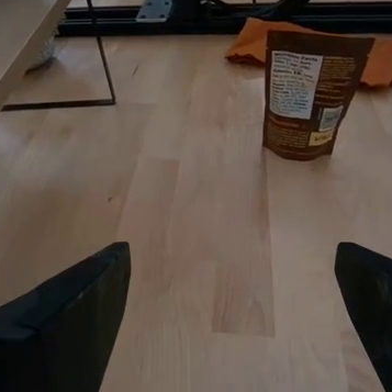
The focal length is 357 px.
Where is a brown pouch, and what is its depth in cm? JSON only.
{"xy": [315, 90], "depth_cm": 30.2}
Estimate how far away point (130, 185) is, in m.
0.343
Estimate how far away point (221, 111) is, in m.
0.417
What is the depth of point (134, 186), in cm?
34.3
